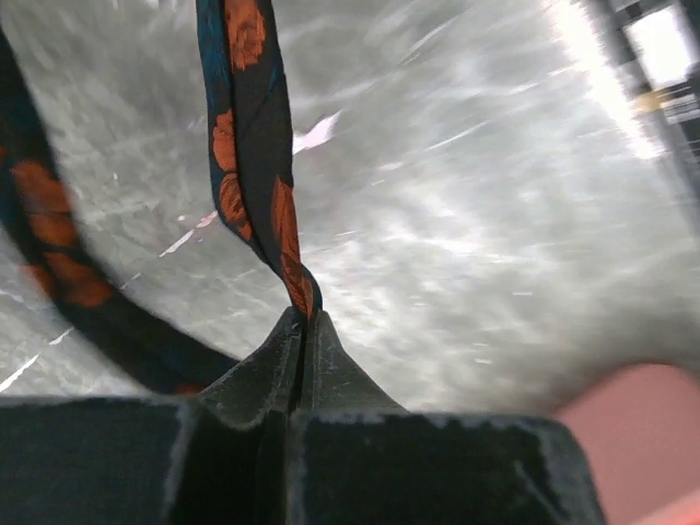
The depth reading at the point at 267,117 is 20.7 cm.
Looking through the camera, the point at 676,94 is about 19.6 cm away.
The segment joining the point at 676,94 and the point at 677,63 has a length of 1.2 cm.
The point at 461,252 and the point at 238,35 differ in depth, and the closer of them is the point at 238,35.
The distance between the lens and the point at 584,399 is 26.0 cm.
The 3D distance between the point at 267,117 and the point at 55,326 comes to 17.7 cm.
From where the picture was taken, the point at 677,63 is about 19.1 cm away.
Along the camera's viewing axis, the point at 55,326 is 26.4 cm out.
